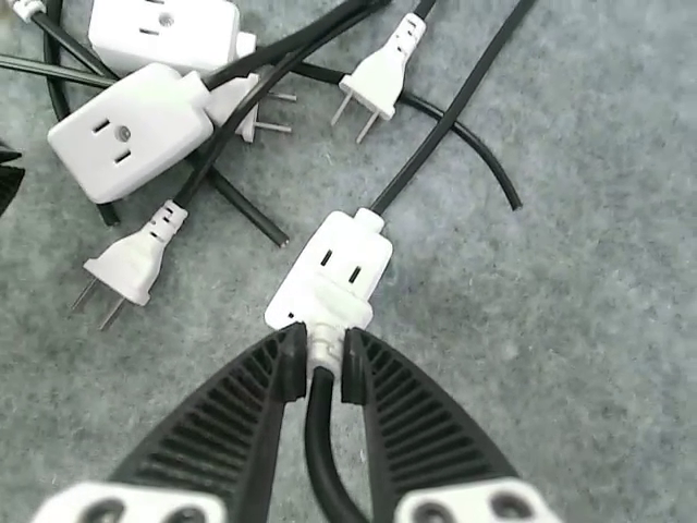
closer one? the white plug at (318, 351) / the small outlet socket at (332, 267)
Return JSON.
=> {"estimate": "white plug"}
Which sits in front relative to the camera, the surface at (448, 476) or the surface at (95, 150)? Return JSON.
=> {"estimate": "surface at (448, 476)"}
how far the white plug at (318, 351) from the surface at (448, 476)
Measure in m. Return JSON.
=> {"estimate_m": 0.06}
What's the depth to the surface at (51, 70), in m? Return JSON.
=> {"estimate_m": 0.19}
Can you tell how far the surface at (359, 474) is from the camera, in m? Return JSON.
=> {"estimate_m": 0.19}
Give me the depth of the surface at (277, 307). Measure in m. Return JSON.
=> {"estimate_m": 0.18}
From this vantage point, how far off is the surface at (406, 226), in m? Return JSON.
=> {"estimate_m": 0.20}
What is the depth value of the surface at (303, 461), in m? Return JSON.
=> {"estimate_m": 0.19}
